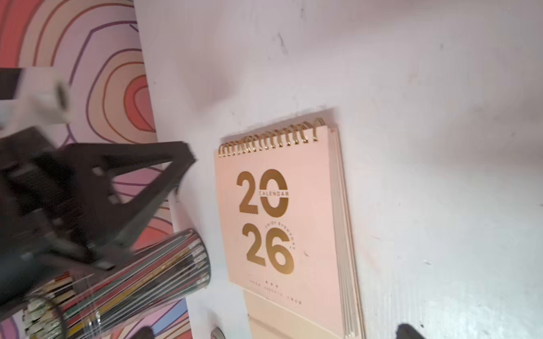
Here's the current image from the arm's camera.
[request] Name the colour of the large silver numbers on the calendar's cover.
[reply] they're gold, not silver
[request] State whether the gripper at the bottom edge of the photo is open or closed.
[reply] The gripper looks open, with its two dark tips set well apart.
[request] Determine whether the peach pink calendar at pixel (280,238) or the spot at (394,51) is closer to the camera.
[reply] spot at (394,51)
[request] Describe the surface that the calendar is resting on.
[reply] a white, slightly marked tabletop
